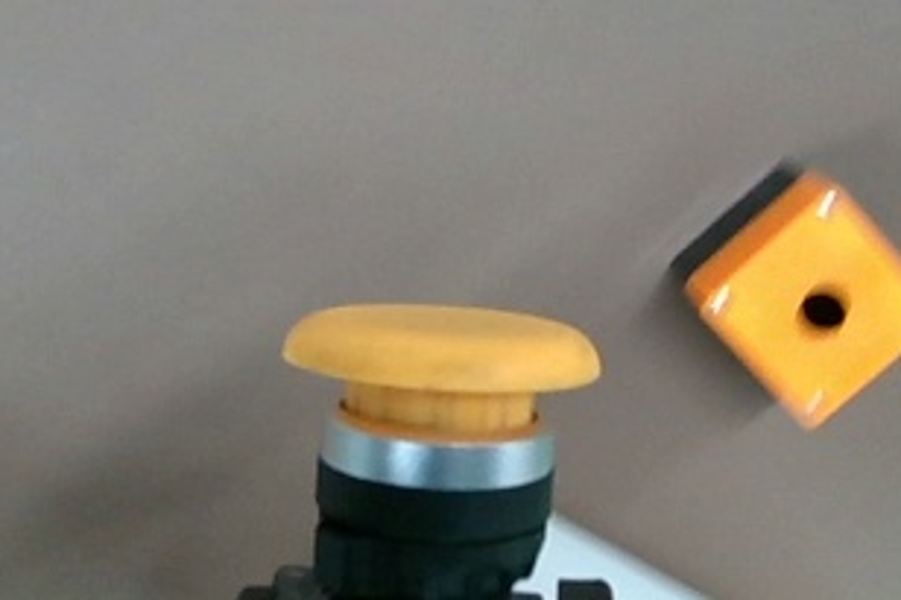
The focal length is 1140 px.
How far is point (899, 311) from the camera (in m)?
0.486
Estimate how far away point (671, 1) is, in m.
0.504
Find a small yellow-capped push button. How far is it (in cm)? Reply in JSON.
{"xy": [460, 373], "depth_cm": 12.7}
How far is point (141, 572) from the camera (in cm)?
56.1
